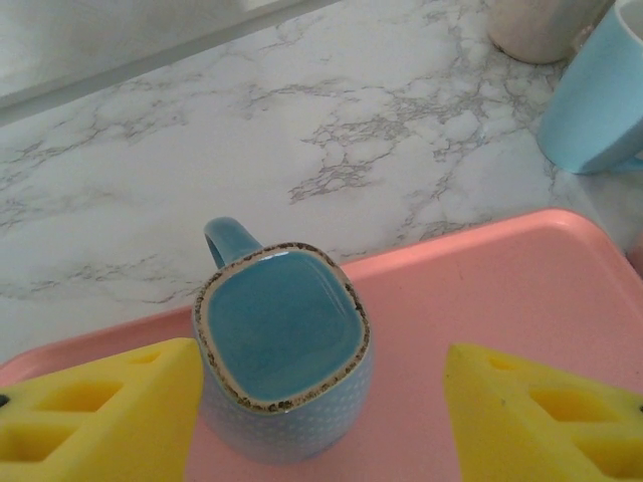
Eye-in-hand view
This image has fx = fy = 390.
Hey, is the blue dotted mug @ (281, 351) off to the right of your fingertips?
(A) No (B) Yes
Answer: (A) No
I need the blue dotted mug @ (281, 351) at the pink tray @ (472, 291). Do I move it left or right in the picture?
(A) left (B) right
Answer: (B) right
camera frame: the location of the light blue mug @ (603, 100) relative to the pink tray @ (472, 291), as left/right, up/down, forward/back distances?
(A) 86 mm to the right, 121 mm up, 4 mm forward (B) 86 mm to the left, 121 mm down, 4 mm forward (C) 86 mm to the left, 121 mm up, 4 mm forward (D) 86 mm to the right, 121 mm down, 4 mm forward
Answer: (A) 86 mm to the right, 121 mm up, 4 mm forward
Destination is the blue dotted mug @ (281, 351). Moving the pink tray @ (472, 291) there: closer to the camera or farther from the camera?
(A) farther (B) closer
Answer: (B) closer
With respect to the light blue mug @ (603, 100), does the blue dotted mug @ (281, 351) appear down or up in the frame?
(A) up (B) down
Answer: (B) down
